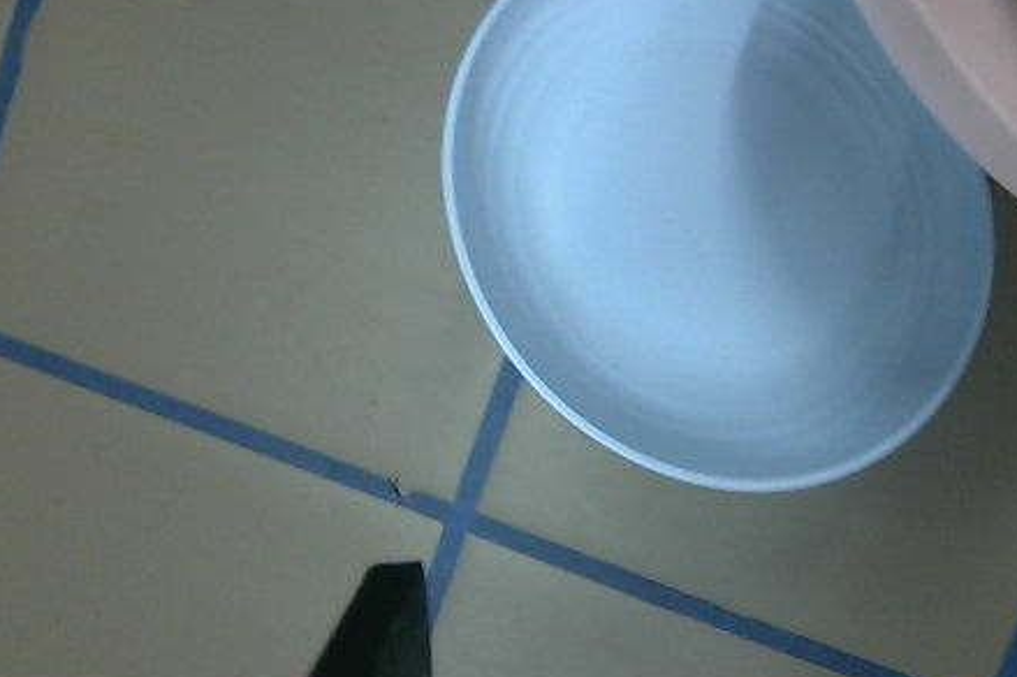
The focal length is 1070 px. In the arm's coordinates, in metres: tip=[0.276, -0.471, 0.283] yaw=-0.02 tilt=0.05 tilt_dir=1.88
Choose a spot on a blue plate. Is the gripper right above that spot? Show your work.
Blue plate: at (719, 205)
Going straight down, the gripper lands at: (716, 308)
Offset right in the image ≈ 0.002 m
Offset up in the image ≈ 0.039 m
Image right, in the arm's axes = (cos(yaw), sin(yaw)) = (cos(-0.02), sin(-0.02)) = (1.000, -0.020)
Image up, in the arm's axes = (-sin(yaw), cos(yaw)) = (0.020, 1.000)
Move = offset right × image right + offset up × image up = 0.002 × (1.000, -0.020) + 0.039 × (0.020, 1.000) = (0.003, 0.039) m
Goal = tip + move = (0.276, -0.471) + (0.003, 0.039) = (0.279, -0.432) m
Distance to move = √(0.003² + 0.039²) = 0.039 m
Lined up (within 0.02 m)? 0.039 ≥ 0.02, so no
